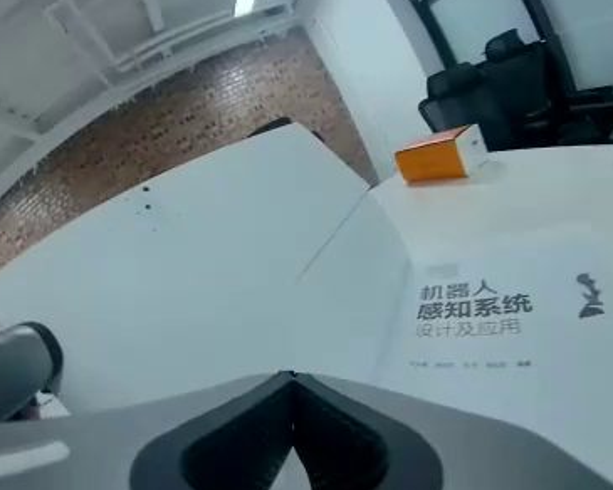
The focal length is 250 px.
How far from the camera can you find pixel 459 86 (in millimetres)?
1219

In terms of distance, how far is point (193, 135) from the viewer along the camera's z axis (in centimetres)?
247.9

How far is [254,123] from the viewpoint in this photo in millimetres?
2663

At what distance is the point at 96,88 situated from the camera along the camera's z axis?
6.592 ft

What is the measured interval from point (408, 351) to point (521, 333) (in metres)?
0.073

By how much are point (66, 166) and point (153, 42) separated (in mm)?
1629

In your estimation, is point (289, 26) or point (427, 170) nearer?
point (427, 170)

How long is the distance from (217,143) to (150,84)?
1014 millimetres

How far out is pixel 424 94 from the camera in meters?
1.894

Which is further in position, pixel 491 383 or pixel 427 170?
pixel 427 170

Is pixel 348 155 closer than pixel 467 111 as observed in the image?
No

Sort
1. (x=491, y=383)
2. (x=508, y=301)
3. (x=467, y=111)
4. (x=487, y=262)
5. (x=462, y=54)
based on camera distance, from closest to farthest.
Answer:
(x=491, y=383) → (x=508, y=301) → (x=487, y=262) → (x=467, y=111) → (x=462, y=54)

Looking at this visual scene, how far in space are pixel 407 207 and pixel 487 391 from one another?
0.327 m

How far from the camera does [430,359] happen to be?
0.144 meters

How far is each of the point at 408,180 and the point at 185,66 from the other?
9.748 feet

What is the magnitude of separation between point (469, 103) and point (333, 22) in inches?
75.56

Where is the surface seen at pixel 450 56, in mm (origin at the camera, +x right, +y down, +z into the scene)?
(1238, -1603, 1702)

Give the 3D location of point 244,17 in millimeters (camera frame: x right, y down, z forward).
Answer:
(-688, -2618, 2277)

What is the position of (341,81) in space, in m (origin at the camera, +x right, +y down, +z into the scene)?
(0.428, -1.937, 2.689)

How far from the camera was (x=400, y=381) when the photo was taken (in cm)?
13.9

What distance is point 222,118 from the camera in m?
2.542

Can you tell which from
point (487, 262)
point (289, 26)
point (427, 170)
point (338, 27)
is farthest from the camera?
point (289, 26)

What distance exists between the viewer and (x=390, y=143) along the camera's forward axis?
104.91 inches
